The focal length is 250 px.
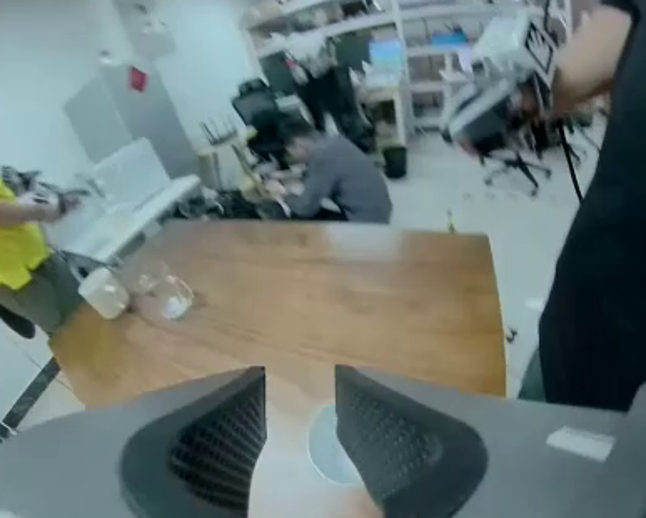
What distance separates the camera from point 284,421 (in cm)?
30.4

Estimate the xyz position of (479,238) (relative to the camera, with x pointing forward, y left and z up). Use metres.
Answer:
(0.473, -0.319, 0.038)

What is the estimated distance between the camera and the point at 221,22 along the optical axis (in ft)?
6.83

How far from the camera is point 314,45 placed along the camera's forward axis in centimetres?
138.9

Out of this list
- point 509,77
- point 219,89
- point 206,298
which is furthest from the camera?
point 219,89

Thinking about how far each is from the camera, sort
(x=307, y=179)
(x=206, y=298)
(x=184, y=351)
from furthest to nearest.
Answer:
(x=307, y=179), (x=206, y=298), (x=184, y=351)

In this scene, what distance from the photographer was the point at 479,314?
0.36m

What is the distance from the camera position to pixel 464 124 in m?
0.23

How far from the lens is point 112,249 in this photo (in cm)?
75.6

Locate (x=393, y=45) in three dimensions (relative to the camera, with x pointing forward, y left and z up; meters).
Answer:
(1.920, -0.720, 2.020)

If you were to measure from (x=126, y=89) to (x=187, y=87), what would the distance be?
98.9cm

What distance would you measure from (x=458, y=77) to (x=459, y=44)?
56.0 centimetres

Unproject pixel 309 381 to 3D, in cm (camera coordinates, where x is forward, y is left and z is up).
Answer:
(34.2, 1.7, -17.5)

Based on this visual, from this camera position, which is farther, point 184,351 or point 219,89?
point 219,89

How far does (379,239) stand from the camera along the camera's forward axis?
0.53m

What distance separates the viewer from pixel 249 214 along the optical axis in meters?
1.83

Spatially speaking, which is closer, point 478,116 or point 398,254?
point 478,116

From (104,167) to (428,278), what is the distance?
1221mm

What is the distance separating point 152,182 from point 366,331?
3.880ft

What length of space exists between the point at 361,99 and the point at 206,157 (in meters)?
1.47

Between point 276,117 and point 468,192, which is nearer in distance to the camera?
point 468,192

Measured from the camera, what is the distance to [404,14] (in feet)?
6.54

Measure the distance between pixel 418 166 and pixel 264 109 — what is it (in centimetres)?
174.2
